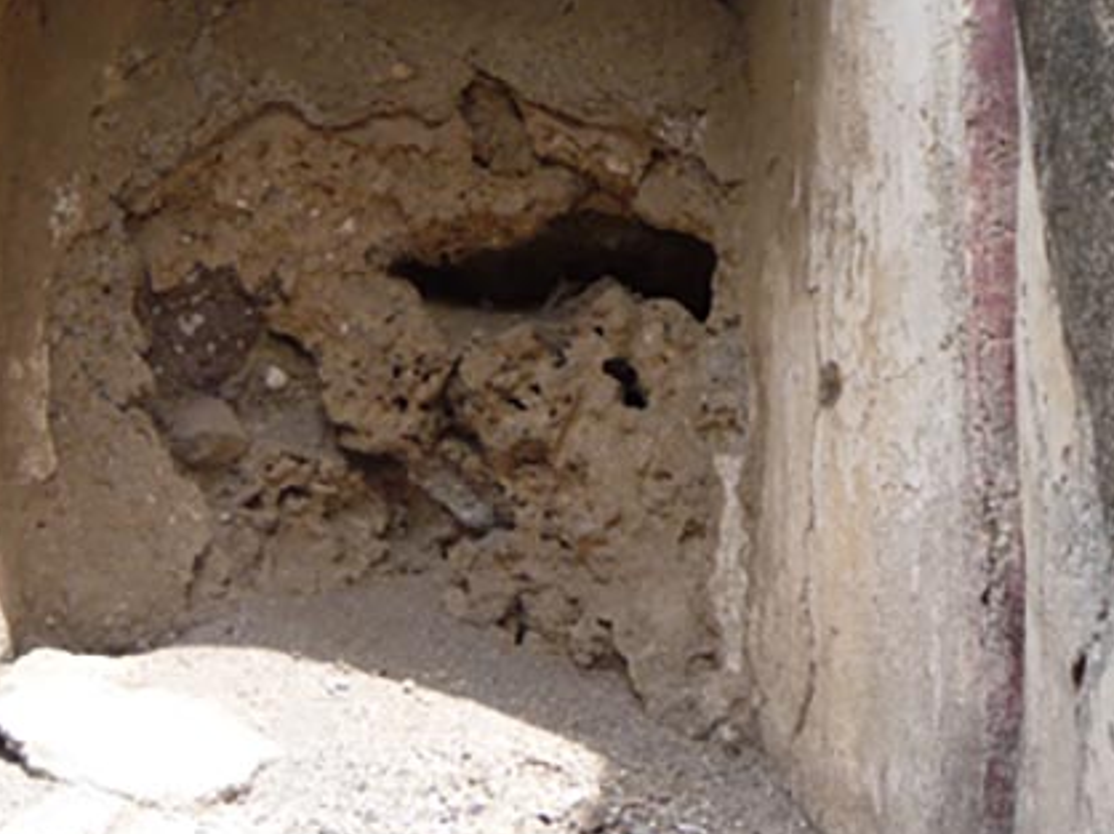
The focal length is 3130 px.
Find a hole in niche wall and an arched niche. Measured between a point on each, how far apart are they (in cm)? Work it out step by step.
Hole in niche wall: pixel (568, 267), depth ≈ 139.7 cm
Arched niche: pixel (475, 27), depth ≈ 136.4 cm
Gap in the image plane ≈ 11.1 cm
Depth gap = 139.7 − 136.4 = 3.3 cm
Straight-line distance = √(gap in the image plane² + depth gap²) = √(11.1² + 3.3²) = 11.6 cm
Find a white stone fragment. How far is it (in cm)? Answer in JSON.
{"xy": [118, 731], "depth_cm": 119.8}
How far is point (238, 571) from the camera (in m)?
1.33
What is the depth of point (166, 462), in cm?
132.3
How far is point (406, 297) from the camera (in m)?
1.36
